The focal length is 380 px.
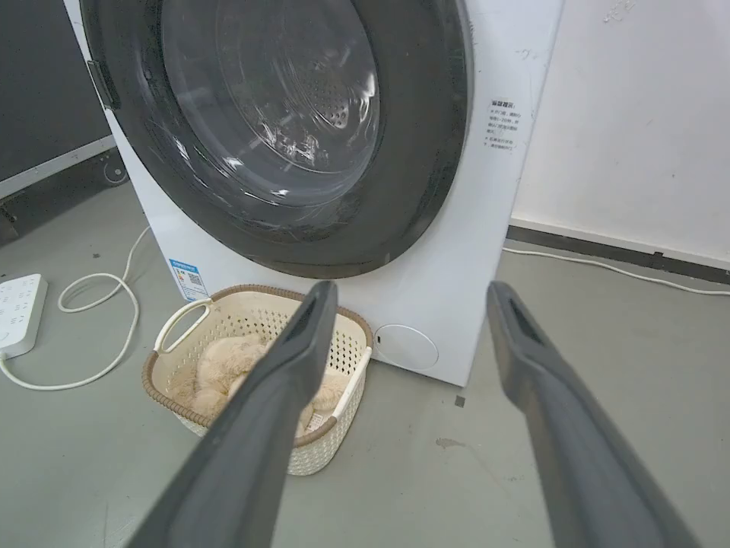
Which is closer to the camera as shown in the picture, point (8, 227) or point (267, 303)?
point (267, 303)

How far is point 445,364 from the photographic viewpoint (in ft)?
2.012

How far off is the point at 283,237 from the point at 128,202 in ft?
3.215

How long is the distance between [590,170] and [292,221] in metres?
0.721

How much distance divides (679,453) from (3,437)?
1097 millimetres

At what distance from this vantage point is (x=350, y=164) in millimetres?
499

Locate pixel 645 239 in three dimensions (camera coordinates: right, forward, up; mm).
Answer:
(701, 864, 87)

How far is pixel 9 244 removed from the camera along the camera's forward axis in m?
1.081

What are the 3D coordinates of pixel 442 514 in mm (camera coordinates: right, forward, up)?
(109, 515, -337)

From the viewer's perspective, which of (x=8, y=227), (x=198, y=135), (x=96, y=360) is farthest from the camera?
(x=8, y=227)

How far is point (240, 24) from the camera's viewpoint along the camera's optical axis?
1.520ft

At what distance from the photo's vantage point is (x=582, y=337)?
0.746 metres

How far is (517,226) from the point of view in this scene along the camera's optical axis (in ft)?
3.223

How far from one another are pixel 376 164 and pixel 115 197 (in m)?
1.201

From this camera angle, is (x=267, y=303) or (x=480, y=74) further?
(x=267, y=303)

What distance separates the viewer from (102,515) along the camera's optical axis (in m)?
0.536

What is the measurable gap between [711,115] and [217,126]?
920mm

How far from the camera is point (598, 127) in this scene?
0.770m

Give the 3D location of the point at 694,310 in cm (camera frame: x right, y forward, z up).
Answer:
(76.2, 78.5, -8.6)

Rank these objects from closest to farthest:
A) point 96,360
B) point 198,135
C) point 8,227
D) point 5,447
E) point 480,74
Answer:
point 480,74, point 198,135, point 5,447, point 96,360, point 8,227

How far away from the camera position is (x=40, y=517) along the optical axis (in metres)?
0.536

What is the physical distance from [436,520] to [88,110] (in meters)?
1.379

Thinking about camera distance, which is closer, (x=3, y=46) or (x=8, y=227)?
(x=3, y=46)
